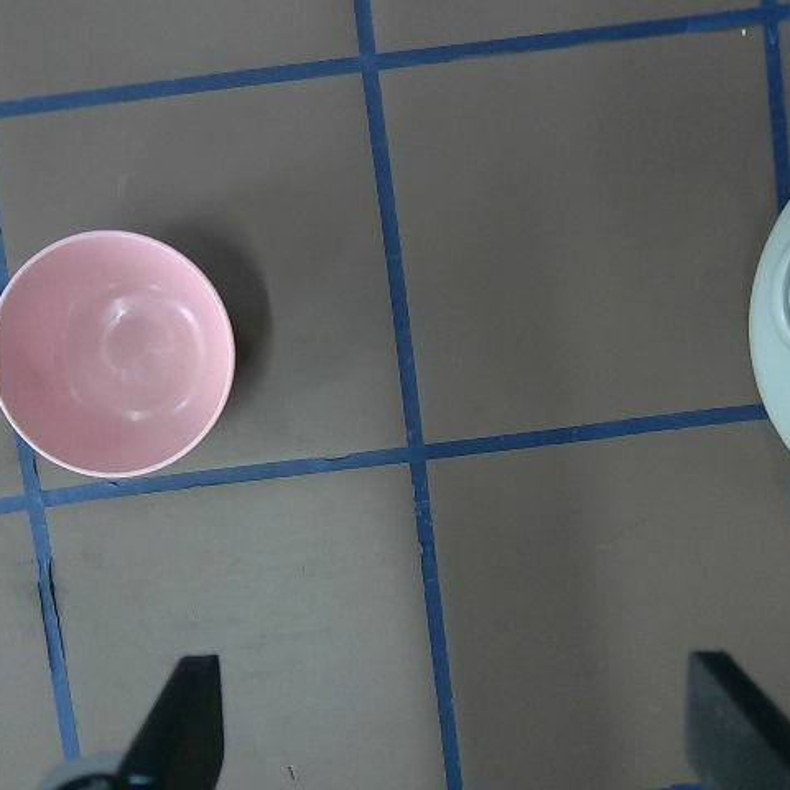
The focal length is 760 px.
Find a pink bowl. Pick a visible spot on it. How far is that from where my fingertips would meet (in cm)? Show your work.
Where the fingertips would meet: at (448, 670), depth ≈ 16.0 cm
Pink bowl: at (112, 344), depth ≈ 46.2 cm
Forward = object depth - fingertip depth = 46.2 - 16.0 = 30.2 cm
Right of the fingertips ≈ -18.2 cm
Down from the fingertips ≈ -8.8 cm
Distance = √(forward² + right² + down²) = √(30.2² + (-18.2)² + (-8.8)²) = 36.3 cm
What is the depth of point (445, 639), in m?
0.48
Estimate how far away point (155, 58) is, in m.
0.46
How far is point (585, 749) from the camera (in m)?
0.48
